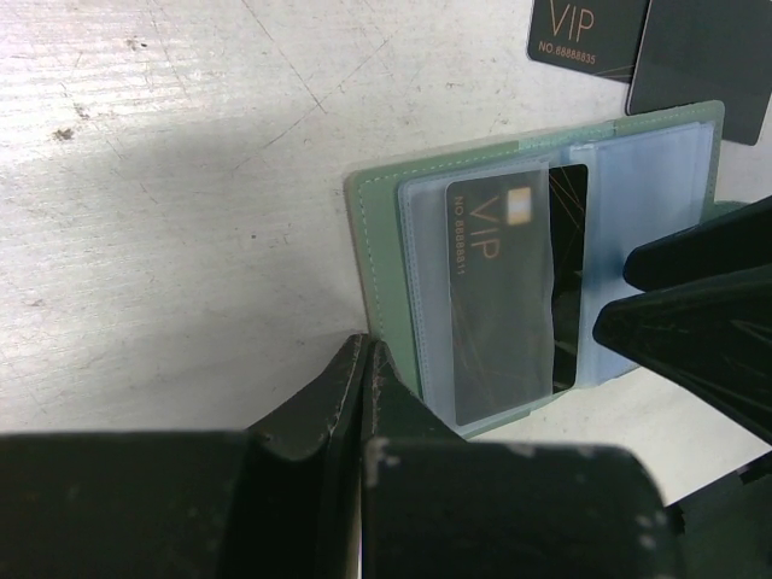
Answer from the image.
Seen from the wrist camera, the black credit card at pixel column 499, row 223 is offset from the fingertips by 1.7 in to the right.
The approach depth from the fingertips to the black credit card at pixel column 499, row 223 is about 1.4 in.
